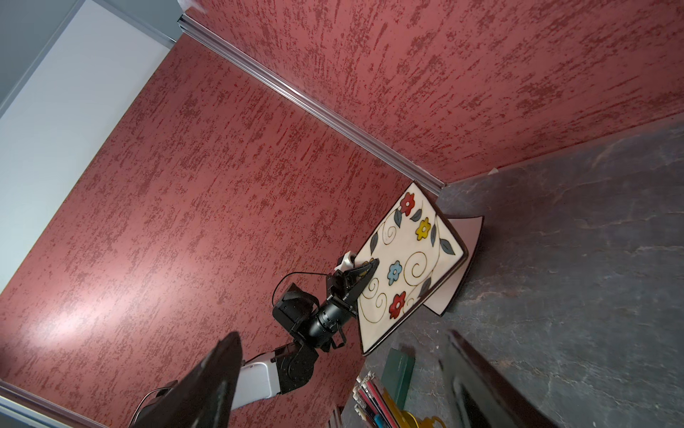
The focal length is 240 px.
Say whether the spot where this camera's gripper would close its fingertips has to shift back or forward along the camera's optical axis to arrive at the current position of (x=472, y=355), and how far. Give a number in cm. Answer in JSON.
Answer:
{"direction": "back", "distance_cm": 1.9}

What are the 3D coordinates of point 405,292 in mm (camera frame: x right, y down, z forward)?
(95, 111, 337)

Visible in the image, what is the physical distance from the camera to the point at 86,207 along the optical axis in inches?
25.69

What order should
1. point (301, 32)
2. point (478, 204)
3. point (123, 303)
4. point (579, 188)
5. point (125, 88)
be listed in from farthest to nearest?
point (125, 88) → point (123, 303) → point (478, 204) → point (301, 32) → point (579, 188)

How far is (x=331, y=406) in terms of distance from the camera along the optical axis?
2.358 feet

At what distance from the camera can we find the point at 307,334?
0.47 metres

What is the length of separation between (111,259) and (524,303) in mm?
944

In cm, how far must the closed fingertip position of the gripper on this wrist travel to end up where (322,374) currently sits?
75.4

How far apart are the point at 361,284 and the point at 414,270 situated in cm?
11.9

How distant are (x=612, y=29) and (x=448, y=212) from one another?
454mm

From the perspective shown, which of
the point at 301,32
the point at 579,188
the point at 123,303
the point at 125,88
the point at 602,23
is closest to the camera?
the point at 602,23

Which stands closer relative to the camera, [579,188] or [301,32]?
[579,188]

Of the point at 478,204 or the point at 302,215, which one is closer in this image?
the point at 478,204

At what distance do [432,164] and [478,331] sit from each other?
1.544 feet

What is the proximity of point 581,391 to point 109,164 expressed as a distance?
1035mm

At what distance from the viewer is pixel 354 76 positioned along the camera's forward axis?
0.56 m

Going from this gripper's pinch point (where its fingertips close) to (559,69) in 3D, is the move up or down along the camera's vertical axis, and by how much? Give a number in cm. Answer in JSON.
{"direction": "up", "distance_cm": 23.3}

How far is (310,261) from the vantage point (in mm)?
746

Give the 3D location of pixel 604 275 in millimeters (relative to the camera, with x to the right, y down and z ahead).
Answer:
(322, 76, 290)

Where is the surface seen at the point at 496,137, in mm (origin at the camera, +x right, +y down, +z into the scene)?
(335, -140, 507)

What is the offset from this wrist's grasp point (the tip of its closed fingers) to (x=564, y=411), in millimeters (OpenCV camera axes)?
(251, 159, 170)

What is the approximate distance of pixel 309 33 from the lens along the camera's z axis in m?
0.51

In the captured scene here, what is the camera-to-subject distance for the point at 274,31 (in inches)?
22.32

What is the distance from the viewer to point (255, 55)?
2.321 feet

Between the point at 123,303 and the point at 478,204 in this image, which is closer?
the point at 478,204

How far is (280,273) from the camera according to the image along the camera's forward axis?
28.65 inches

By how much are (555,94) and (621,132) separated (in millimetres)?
102
